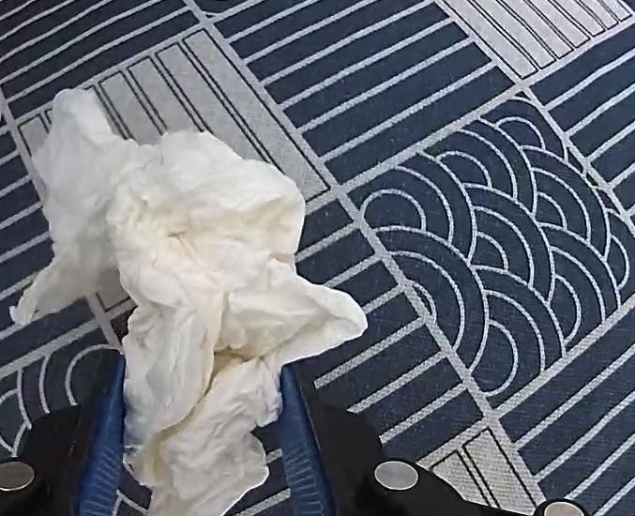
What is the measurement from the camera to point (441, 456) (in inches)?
5.53

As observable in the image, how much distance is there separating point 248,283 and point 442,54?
0.358 feet

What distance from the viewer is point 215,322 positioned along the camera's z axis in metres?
0.114

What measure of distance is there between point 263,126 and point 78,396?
0.094m

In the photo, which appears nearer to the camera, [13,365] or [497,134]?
[13,365]

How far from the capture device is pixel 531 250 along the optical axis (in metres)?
0.159

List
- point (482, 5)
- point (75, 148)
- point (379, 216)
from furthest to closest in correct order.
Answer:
point (482, 5)
point (379, 216)
point (75, 148)

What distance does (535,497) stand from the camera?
137mm

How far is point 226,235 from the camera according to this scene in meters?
0.120

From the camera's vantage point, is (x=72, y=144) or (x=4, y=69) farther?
(x=4, y=69)

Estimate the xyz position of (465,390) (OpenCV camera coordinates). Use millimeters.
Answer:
(40, 34, 146)

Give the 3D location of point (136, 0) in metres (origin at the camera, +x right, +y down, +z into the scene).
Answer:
(-0.062, -0.092, 0.184)

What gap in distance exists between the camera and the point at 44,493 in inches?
2.84

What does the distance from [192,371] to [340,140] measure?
86mm

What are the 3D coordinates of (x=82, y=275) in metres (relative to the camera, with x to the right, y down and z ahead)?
(-0.055, 0.005, 0.128)

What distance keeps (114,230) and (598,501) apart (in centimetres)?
14.4

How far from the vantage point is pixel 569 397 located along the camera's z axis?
0.146m

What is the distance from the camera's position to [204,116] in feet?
0.553

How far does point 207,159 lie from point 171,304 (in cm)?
3.2

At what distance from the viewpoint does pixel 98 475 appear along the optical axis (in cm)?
8.4

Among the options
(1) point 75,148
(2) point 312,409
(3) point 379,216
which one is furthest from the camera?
(3) point 379,216

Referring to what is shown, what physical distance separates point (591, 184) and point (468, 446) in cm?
8.7

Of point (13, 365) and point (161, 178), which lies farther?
point (13, 365)
